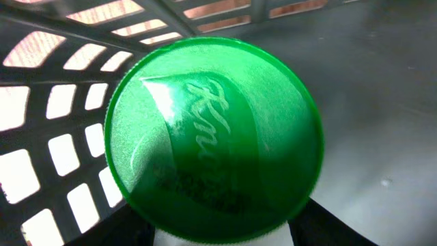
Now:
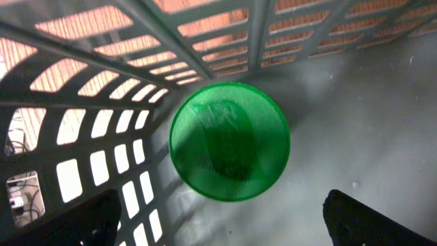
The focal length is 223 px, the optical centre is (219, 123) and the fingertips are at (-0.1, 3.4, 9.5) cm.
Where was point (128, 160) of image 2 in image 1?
[78, 154]
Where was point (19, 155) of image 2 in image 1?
out of view
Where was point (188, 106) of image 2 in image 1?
[138, 80]
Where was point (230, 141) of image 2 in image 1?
[214, 147]
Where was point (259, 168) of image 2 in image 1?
[261, 195]
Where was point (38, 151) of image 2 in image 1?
out of view
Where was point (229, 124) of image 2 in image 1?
[214, 119]
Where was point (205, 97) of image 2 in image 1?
[170, 64]
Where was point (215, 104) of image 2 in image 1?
[189, 81]
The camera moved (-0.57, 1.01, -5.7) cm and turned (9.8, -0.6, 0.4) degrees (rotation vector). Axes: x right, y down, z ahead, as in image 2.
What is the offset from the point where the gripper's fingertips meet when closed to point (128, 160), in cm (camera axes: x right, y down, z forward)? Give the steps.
In image 1: (78, 154)
Lens distortion: small
Corrected for the turn = (78, 154) rotated by (-9.8, 0.6, -0.4) degrees = (76, 195)
Parallax in x = 76 - 128 = -52 px
Pixels from centre = 76 - 219 = -143 px
Depth = (focal length * move right - pixels from centre * move ahead) / parallax = (223 * (-0.57) - (-143) * (-5.7)) / (-52) = (-127.11 - 815.1) / (-52) = -942.21 / (-52) = 18.1 cm
Right of the camera = (x - centre x) * depth / focal length = (128 - 219) * 18.1 / 223 = -7.4 cm
Down from the camera = (y - centre y) * depth / focal length = (160 - 123) * 18.1 / 223 = 3.0 cm
From the fingertips = (right, down, depth) - fingertips = (-7.4, 3.0, 18.1) - (-0.1, 3.4, 9.5) = (-7.3, -0.4, 8.6) cm
If I closed now, would that point be between the fingertips? no
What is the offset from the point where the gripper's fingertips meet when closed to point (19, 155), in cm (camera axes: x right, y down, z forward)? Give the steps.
In image 1: out of view, so can't triangulate
Depth by eye ~ 9.9 cm
Right of the camera ~ -9.1 cm
Down from the camera ~ 1.5 cm
From the fingertips = (right, down, depth) - fingertips = (-9.1, 1.5, 9.9) - (-0.1, 3.4, 9.5) = (-9.0, -1.9, 0.4) cm
If I closed now, would that point be between the fingertips? no
